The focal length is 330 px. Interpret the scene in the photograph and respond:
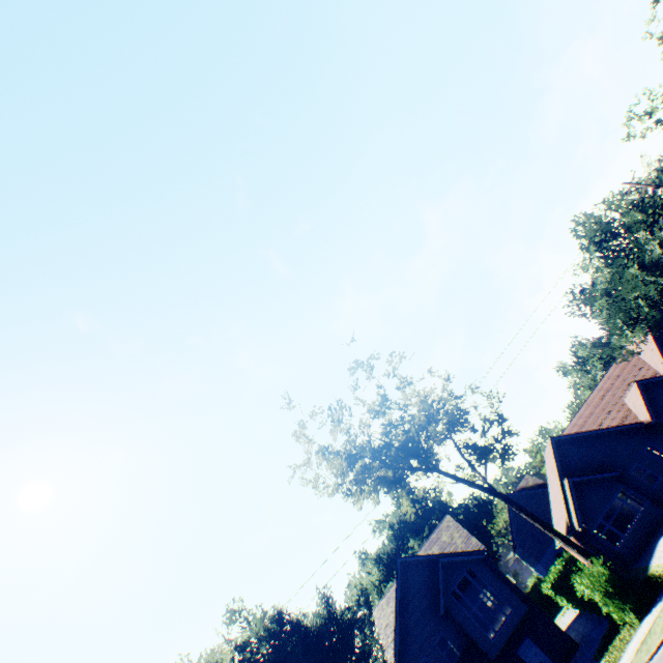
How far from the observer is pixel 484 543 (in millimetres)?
58500

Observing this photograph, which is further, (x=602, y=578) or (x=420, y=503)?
(x=420, y=503)

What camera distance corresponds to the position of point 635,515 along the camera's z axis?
3097cm

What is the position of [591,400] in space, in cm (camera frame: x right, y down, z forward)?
(2576, 684, 3291)

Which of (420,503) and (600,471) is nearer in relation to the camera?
(600,471)

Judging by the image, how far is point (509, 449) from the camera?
2195 centimetres

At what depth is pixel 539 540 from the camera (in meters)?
56.0

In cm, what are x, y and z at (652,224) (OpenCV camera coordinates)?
(2521, -843, 2606)

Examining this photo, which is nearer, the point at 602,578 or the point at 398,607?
the point at 602,578

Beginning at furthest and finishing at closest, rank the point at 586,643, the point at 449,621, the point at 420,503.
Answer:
the point at 420,503 > the point at 449,621 > the point at 586,643

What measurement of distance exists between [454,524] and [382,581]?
38962mm

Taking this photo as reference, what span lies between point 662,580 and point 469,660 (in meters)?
14.0

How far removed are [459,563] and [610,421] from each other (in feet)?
59.4

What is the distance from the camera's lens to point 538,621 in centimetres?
2277

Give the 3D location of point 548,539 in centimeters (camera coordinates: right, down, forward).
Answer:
(3151, 3015, 4812)

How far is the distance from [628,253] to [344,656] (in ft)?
199

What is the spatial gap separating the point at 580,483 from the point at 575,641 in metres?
9.87

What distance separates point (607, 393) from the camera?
3189 cm

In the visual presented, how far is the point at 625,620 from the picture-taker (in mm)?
16703

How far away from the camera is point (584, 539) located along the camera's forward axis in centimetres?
2427

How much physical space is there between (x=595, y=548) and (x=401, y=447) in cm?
1586

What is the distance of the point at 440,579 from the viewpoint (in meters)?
24.8

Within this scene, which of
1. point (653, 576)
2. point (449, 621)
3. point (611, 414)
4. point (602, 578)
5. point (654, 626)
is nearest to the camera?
point (654, 626)
